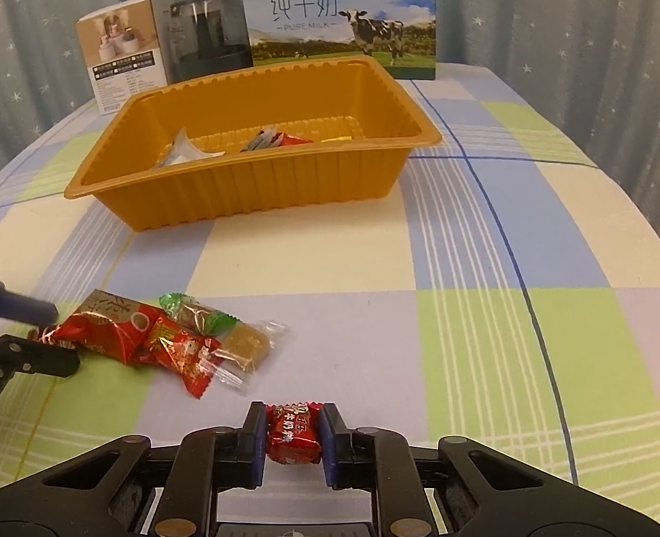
The estimated depth of the candy at pixel x=294, y=433 from the camera is 119 mm.
As the crow flies, the black-and-white cow at pixel x=369, y=29 to the tablecloth at pixel x=482, y=321 is 474 mm.
When the black-and-white cow at pixel x=369, y=29 and the tablecloth at pixel x=482, y=321 are compared by distance to the camera, the closer is the tablecloth.
Out of the point at x=139, y=415 and the orange ribbed tray at pixel x=240, y=187, the one further from the camera is the orange ribbed tray at pixel x=240, y=187.
Seen from the camera, the point at x=240, y=99 lies at a depth of 399 mm.
From the viewpoint of this photo, the point at x=466, y=1 is 610 mm away.
The range from the camera to the point at x=41, y=402 is 186 mm.
